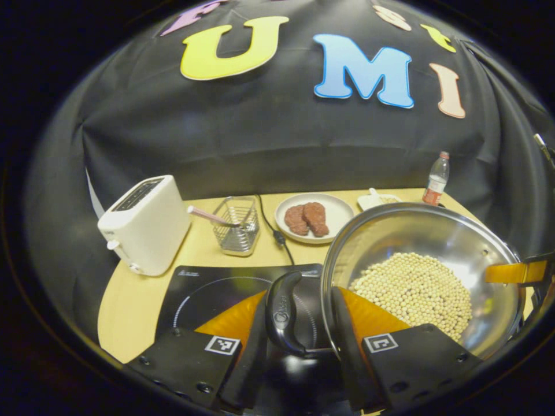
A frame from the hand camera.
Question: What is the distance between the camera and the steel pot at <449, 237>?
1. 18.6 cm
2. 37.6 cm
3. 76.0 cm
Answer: 1.

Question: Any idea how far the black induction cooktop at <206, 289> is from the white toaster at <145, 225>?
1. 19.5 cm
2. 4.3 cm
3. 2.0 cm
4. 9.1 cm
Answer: 1.

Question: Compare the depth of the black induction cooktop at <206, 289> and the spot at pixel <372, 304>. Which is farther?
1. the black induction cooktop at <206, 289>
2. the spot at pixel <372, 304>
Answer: 1.

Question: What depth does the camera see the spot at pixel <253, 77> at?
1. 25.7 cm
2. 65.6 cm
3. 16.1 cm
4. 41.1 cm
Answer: 4.

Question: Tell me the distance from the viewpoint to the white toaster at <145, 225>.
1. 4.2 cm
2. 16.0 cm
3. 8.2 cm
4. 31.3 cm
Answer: 4.

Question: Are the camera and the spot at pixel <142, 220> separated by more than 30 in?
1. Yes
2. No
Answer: 2.

